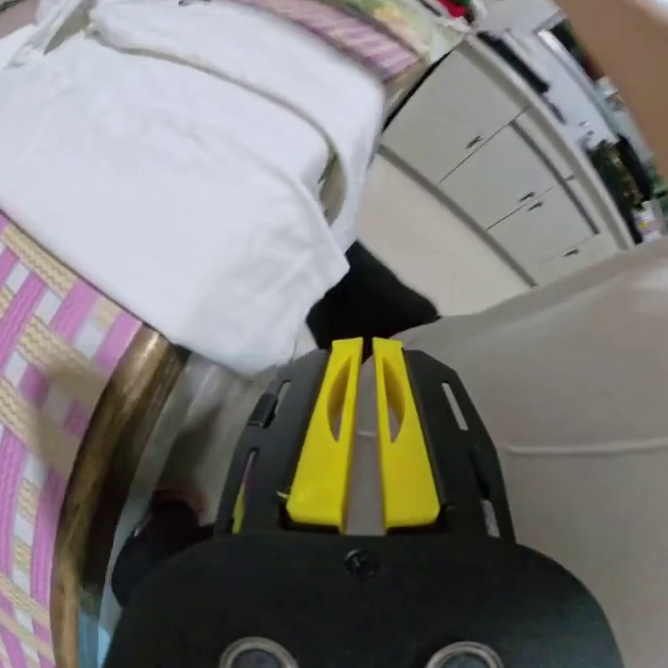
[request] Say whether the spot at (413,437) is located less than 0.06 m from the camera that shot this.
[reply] No
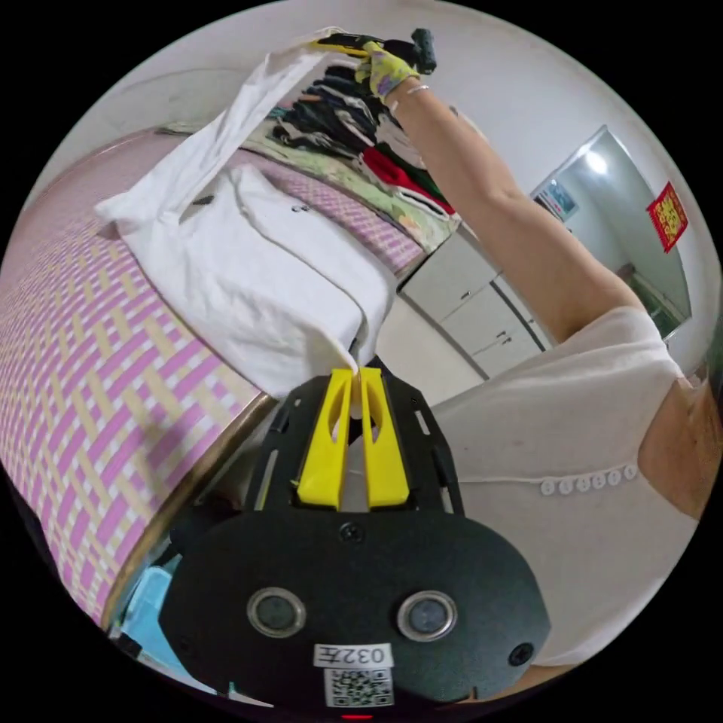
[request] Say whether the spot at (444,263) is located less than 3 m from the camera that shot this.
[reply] Yes
